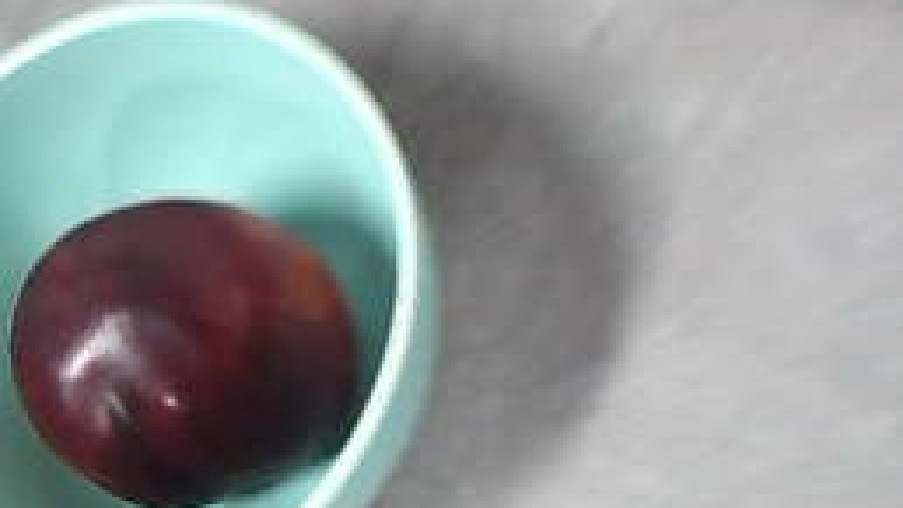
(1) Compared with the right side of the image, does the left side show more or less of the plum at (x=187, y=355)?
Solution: more
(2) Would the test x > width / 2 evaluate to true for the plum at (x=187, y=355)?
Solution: no
